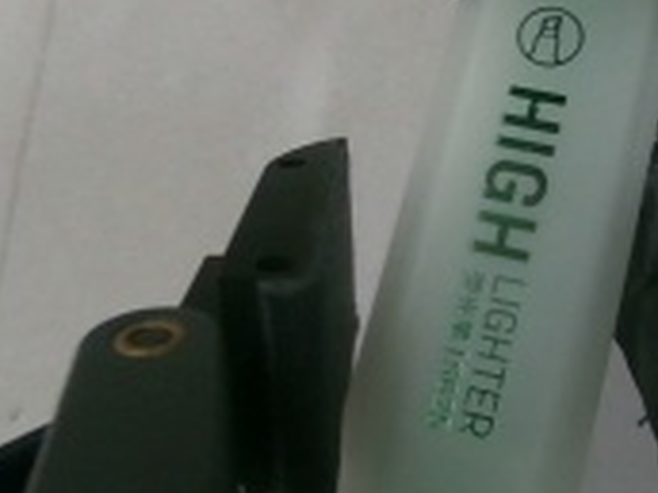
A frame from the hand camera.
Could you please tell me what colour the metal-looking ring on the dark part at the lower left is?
The ring is a brassy gold colour.
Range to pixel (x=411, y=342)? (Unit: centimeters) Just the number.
7.5
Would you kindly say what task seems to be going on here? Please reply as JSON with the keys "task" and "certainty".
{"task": "handling or reaching for a highlighter with a gripper", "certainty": "moderate"}
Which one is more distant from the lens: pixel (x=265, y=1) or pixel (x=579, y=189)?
pixel (x=265, y=1)
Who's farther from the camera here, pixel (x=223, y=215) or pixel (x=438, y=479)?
pixel (x=223, y=215)
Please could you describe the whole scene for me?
This is a slightly blurry close-up of a pale, frosted highlighter with green printing, slanting down the right side of the view. Dark gripper-like parts stand to its left, and another dark shape shows at the right edge. Behind them is a plain, light greyish surface.
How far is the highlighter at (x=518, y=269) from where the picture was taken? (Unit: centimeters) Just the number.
7.5
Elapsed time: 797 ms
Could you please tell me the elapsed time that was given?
797 ms
